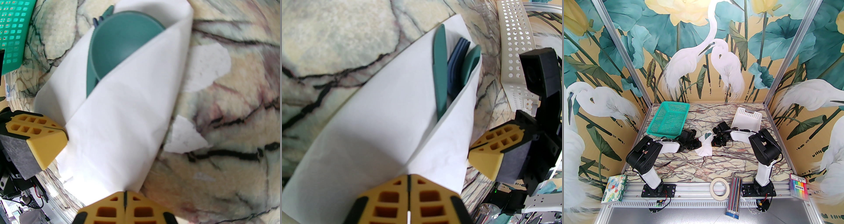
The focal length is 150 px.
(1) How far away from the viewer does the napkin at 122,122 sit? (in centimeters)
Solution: approx. 7.5 cm
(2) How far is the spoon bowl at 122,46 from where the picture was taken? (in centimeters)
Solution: approx. 6.0 cm
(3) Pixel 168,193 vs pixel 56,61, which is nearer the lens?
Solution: pixel 168,193
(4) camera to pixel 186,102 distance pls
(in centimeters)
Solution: approx. 6.4 cm
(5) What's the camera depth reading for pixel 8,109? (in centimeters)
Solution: approx. 14.7 cm
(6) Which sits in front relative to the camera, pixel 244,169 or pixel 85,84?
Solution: pixel 244,169
